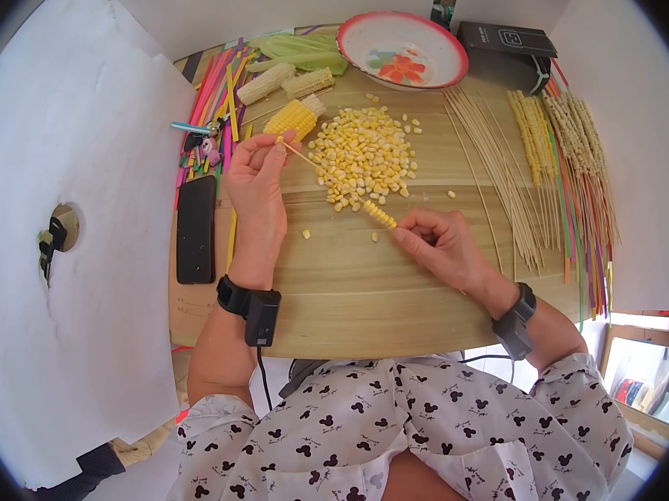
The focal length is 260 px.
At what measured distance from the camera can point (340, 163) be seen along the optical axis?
1.085 ft

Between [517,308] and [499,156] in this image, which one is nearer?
[517,308]

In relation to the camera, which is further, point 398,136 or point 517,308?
point 398,136

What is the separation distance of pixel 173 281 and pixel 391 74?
489 mm

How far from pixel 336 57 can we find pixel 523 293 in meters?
0.46

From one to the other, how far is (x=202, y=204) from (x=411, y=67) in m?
0.41

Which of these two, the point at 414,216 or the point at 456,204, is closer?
the point at 414,216

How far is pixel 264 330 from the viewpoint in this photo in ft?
0.84

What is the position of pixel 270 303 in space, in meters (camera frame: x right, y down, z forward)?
(-0.064, 0.053, 0.247)

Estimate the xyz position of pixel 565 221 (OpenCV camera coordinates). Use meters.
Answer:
(0.377, -0.046, 0.289)

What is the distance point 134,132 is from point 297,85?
0.838 ft

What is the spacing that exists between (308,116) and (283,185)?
0.342ft

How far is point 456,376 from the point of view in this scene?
256mm

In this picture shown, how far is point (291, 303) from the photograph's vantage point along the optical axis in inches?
12.97

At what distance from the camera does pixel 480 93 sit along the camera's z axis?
33.0 cm

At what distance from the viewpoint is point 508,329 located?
0.734 feet

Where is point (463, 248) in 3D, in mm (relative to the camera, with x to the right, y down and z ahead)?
(137, -2, 248)

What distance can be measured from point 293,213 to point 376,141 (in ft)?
0.49

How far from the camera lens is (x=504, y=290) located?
0.25m

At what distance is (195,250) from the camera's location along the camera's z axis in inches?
13.20

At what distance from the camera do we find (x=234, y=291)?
0.27m
